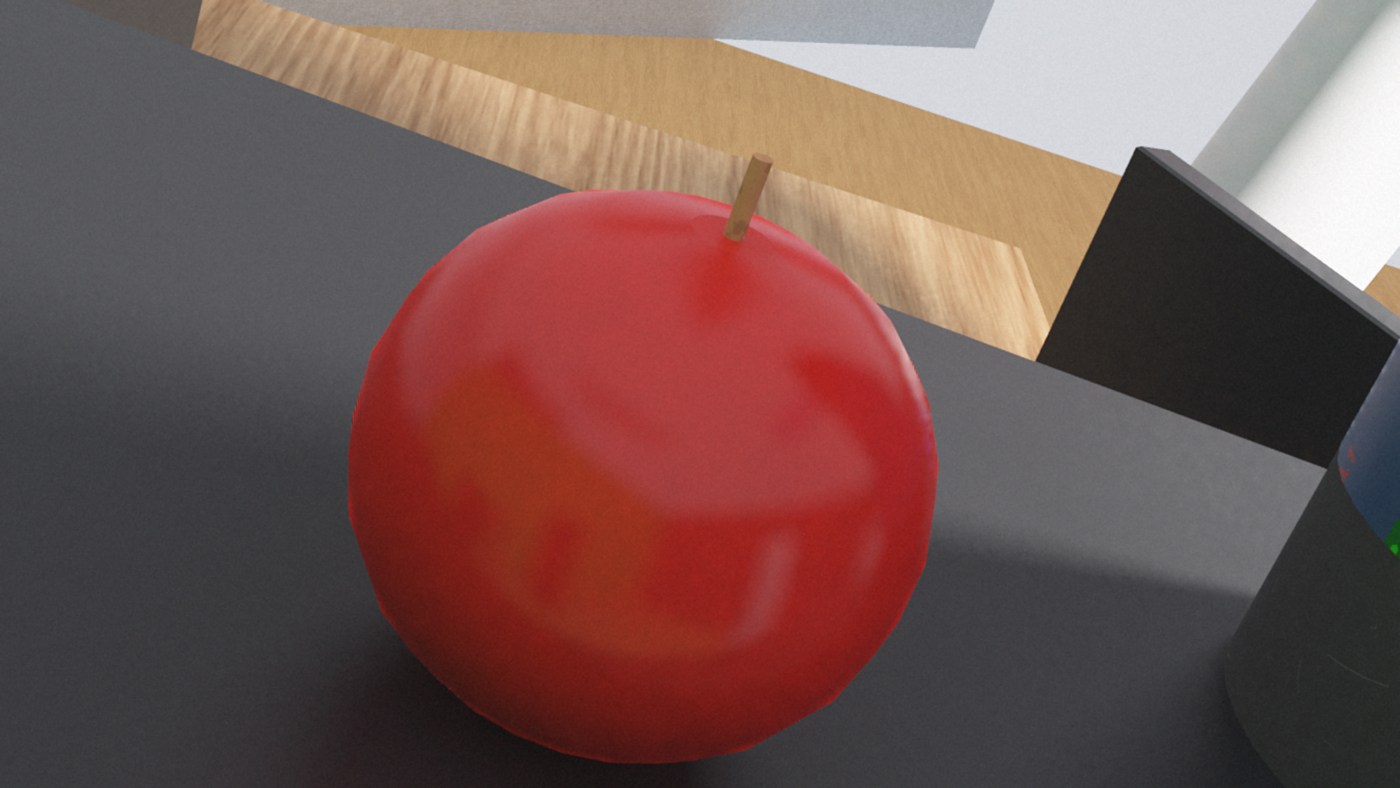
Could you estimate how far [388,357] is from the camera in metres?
0.223

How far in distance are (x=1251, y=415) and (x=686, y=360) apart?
14.55 inches

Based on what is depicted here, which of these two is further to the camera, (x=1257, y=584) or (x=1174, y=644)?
(x=1257, y=584)

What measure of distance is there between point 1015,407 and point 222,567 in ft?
0.591

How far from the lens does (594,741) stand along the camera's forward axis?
0.725 feet

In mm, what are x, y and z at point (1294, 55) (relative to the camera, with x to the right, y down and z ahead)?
(213, -121, 698)

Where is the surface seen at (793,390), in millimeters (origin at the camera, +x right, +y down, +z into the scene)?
(10, 0, 210)

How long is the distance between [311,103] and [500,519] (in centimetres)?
20.9

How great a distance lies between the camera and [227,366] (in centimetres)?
29.4

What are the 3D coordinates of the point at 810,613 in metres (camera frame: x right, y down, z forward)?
(0.012, 0.024, 0.213)

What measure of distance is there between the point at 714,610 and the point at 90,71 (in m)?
0.219

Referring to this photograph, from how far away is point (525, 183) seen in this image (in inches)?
15.59

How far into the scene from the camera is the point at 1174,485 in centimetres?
37.4

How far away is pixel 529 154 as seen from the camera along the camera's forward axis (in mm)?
1265

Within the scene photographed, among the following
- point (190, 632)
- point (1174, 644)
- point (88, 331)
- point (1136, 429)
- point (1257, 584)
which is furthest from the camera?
point (1136, 429)

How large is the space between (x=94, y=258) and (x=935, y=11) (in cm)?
519.8

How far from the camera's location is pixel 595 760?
0.793ft

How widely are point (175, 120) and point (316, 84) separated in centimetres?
90.6

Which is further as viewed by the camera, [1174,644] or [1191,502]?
[1191,502]

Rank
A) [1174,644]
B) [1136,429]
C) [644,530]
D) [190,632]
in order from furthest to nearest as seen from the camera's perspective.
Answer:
[1136,429], [1174,644], [190,632], [644,530]

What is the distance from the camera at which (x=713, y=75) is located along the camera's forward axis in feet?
14.872

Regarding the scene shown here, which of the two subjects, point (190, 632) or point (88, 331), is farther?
point (88, 331)

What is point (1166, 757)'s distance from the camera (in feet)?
0.942
